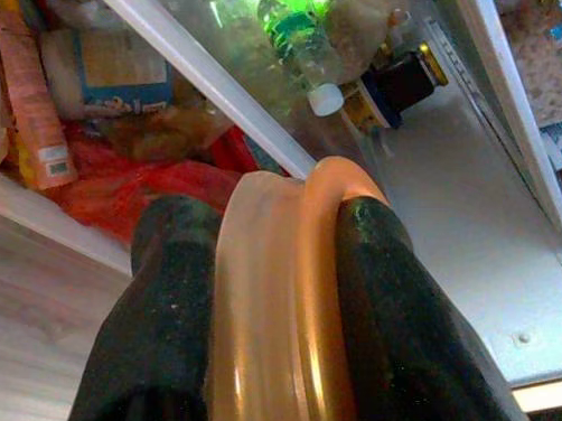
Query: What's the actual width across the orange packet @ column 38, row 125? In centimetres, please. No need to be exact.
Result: 3 centimetres
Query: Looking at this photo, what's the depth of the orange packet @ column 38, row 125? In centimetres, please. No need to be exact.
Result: 36 centimetres
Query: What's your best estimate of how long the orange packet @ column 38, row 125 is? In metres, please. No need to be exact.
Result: 0.14 metres
